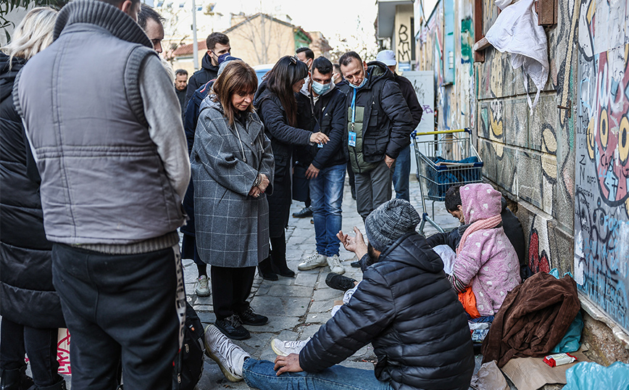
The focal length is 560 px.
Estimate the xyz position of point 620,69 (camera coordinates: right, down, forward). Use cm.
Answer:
(158, -64, 290)

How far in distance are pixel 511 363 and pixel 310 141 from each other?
2.42 metres

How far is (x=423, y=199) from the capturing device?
6.01m

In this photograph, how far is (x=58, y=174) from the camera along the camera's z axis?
194cm

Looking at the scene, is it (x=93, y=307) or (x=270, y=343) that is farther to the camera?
(x=270, y=343)

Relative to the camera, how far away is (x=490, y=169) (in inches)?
243

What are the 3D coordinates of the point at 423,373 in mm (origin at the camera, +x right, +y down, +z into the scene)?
(487, 797, 2516)

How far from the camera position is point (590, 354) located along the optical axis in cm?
329

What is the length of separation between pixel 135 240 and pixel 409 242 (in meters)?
1.22

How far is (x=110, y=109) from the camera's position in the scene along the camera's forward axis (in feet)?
6.15

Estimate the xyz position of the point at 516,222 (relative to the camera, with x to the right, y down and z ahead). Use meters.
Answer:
(1.66, 0.23, 4.63)

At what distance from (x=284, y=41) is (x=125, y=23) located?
147ft

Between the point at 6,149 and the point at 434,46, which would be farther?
the point at 434,46

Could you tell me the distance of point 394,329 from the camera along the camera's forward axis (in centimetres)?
253

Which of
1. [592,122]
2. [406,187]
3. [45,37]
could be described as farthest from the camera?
[406,187]

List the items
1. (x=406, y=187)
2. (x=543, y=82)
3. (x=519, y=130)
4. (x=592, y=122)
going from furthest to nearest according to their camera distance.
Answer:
(x=406, y=187)
(x=519, y=130)
(x=543, y=82)
(x=592, y=122)

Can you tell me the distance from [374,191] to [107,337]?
3731mm

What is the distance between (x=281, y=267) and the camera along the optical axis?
17.6ft

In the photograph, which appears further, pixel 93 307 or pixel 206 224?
pixel 206 224

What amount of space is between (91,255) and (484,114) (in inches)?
212

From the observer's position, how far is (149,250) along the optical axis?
1985 mm

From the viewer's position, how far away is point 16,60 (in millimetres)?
2605

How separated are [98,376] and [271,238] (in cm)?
298
